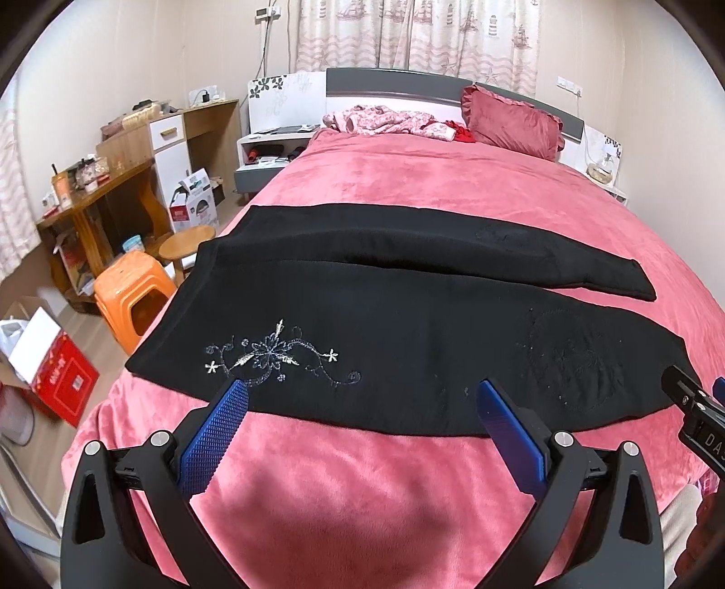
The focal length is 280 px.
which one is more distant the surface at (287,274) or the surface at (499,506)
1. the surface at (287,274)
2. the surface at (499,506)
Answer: 1
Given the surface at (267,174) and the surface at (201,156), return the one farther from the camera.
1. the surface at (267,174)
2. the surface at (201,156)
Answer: 2
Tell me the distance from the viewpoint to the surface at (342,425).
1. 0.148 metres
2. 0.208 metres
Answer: 2
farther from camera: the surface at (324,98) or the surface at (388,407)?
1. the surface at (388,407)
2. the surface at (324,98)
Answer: 2
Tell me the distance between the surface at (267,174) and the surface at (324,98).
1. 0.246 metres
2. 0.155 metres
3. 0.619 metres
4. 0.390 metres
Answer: 3
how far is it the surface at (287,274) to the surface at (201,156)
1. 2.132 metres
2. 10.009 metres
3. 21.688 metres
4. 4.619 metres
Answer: 1
